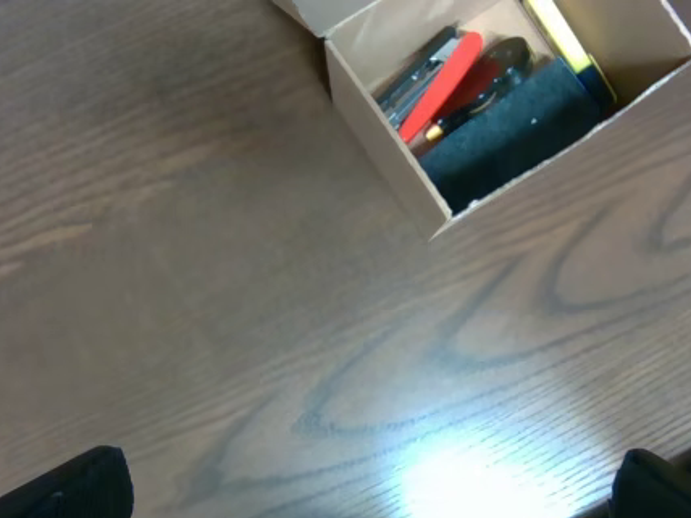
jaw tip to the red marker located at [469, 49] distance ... 14.9 inches.
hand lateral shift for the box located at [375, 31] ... 0.2 inches to the right.
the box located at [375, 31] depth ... 13.7 inches.
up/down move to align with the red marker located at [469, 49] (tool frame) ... 2.5 inches up.
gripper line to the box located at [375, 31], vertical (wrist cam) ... 2.9 inches up.
